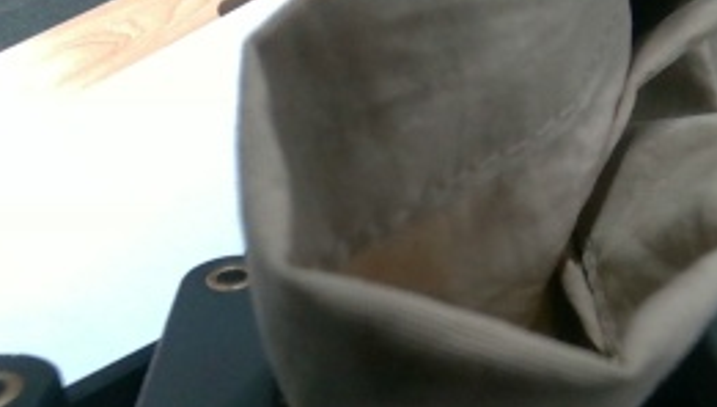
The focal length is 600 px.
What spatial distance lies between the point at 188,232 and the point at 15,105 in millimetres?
167

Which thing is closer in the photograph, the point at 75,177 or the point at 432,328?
the point at 432,328

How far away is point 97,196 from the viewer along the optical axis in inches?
13.53

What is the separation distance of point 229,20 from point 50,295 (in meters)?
0.250

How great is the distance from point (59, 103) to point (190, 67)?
3.41 inches

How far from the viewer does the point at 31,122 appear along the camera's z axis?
0.380 metres

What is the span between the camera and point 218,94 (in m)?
0.409

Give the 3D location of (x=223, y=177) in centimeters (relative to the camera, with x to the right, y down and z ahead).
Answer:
(-7.8, -1.5, 36.1)

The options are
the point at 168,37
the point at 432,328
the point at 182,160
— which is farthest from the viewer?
the point at 168,37

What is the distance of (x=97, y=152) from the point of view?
0.366 meters

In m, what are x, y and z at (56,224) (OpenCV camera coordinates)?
(-0.160, 0.012, 0.329)

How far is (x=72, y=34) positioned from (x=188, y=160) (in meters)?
0.174

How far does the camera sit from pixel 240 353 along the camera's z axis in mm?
70

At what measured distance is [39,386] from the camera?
0.203 feet

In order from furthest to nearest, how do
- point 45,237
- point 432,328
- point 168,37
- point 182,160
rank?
point 168,37
point 182,160
point 45,237
point 432,328

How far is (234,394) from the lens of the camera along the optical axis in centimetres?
6.3

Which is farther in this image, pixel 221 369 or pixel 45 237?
pixel 45 237

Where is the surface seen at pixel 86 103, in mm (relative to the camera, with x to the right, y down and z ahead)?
(-170, -62, 393)

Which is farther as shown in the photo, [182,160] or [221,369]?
[182,160]

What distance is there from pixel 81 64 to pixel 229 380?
43.0 centimetres

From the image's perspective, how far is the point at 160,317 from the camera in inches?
11.67

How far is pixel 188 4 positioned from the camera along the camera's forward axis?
50.0 centimetres
